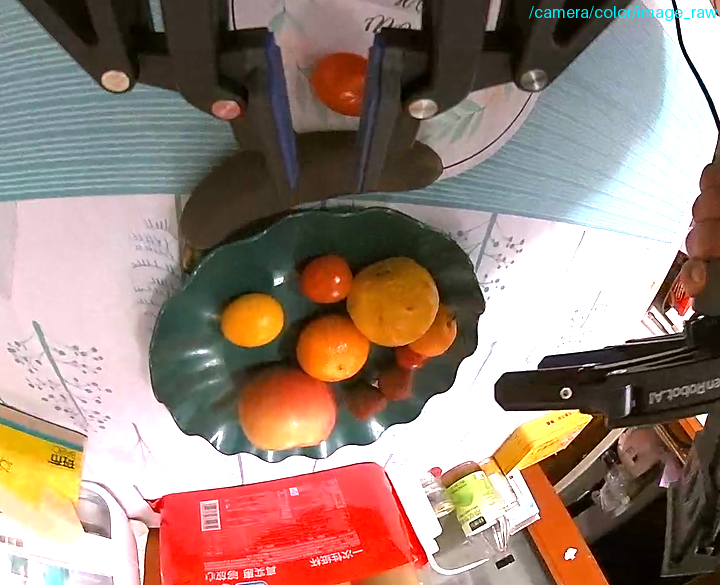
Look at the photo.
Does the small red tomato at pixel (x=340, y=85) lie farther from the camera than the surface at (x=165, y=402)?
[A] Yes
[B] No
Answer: [B] No
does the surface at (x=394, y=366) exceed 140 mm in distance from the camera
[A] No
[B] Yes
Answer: [B] Yes
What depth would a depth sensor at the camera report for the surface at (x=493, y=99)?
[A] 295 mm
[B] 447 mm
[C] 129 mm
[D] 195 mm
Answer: [D] 195 mm
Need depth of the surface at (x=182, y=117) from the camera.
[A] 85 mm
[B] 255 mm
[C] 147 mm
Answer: [C] 147 mm
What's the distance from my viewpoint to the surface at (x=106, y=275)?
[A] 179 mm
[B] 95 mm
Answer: [A] 179 mm
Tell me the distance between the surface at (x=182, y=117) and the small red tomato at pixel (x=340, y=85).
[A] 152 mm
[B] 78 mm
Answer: [B] 78 mm
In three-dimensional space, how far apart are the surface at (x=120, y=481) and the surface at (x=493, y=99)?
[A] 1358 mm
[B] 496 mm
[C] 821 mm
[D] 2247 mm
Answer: [B] 496 mm
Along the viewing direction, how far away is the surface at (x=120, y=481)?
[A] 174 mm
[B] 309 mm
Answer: [B] 309 mm
